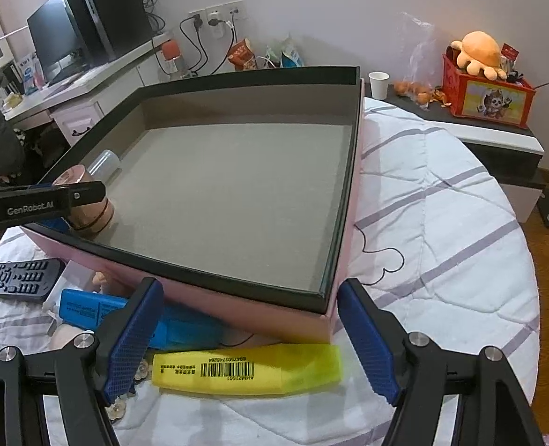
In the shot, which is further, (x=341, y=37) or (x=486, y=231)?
(x=341, y=37)

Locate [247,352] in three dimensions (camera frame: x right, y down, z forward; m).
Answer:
(-0.013, 0.065, 0.135)

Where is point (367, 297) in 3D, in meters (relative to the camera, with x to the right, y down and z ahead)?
(0.034, 0.027, 0.098)

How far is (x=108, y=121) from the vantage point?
0.946 ft

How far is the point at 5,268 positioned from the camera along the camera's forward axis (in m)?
0.20

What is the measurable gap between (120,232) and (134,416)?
0.504ft

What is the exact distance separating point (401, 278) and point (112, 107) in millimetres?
1019

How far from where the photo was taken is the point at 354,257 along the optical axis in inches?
6.98

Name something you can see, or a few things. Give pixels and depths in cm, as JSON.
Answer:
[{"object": "blue highlighter", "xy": [90, 309], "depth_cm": 14.0}, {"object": "black remote", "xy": [19, 273], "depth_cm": 19.7}, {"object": "striped bedsheet", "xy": [441, 225], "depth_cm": 17.7}, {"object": "yellow highlighter", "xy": [248, 367], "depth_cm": 12.9}]

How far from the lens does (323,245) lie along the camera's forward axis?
0.18 metres

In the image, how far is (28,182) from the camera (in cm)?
101.3

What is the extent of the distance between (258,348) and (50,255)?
0.22m

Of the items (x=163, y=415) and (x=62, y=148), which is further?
(x=62, y=148)

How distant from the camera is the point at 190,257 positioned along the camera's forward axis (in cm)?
19.4

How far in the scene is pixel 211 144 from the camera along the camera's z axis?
287 mm

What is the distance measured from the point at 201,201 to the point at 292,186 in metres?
0.07

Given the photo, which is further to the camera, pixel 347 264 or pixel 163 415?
pixel 347 264

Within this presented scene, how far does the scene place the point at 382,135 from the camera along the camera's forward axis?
0.827ft
